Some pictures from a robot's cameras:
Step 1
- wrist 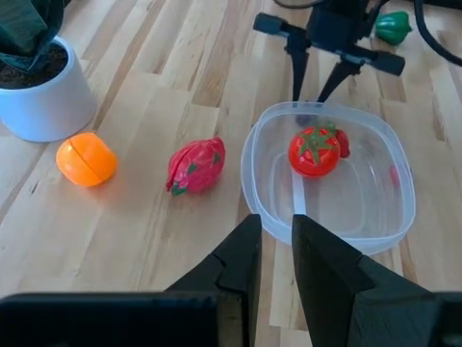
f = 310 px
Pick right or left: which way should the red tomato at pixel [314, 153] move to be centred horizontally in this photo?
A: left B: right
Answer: A
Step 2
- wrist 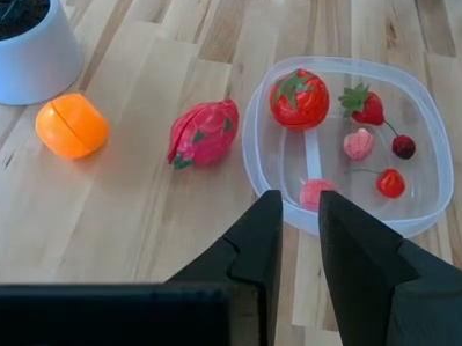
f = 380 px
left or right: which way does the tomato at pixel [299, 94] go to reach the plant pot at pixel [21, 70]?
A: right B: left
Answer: B
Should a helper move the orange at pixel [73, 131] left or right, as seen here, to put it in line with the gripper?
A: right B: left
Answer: A
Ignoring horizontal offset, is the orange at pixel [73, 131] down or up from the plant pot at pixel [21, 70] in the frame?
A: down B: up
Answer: A
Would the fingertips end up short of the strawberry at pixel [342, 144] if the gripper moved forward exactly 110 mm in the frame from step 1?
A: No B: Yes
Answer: B
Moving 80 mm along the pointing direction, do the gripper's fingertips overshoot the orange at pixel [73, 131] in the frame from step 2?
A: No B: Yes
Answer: A
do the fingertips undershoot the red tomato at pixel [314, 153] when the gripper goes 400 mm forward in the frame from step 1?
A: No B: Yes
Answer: A
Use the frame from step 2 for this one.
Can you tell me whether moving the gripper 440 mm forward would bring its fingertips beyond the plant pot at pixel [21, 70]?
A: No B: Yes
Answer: B
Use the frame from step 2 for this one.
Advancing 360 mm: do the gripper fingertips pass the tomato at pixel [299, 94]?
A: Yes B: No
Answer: A
